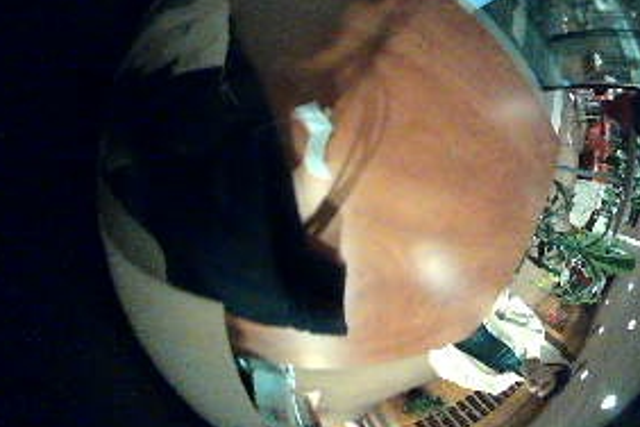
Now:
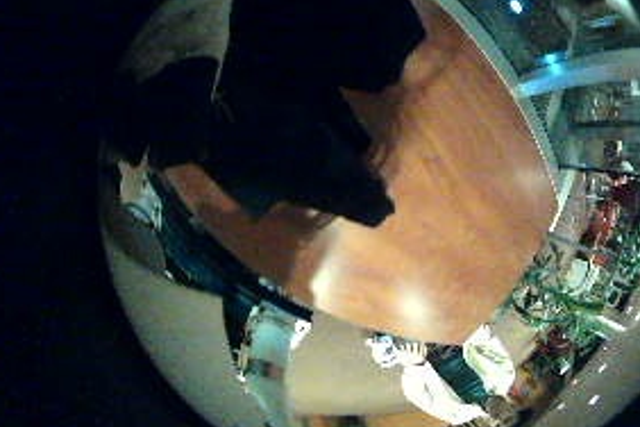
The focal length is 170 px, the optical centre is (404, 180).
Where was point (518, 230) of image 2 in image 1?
[510, 200]
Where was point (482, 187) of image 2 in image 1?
[411, 162]
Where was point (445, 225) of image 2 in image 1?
[358, 255]
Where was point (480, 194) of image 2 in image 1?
[410, 177]
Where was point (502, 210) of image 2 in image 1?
[472, 184]
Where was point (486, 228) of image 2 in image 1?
[449, 224]
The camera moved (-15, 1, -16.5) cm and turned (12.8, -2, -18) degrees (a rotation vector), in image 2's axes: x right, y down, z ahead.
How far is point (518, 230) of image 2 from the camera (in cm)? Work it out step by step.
Same point in image 1: (510, 200)
Lens distortion: too large to triangulate
Estimated depth ≈ 40.4 cm
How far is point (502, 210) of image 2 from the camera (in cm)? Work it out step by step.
Same point in image 1: (472, 184)
Lens distortion: too large to triangulate
Estimated depth ≈ 36.6 cm
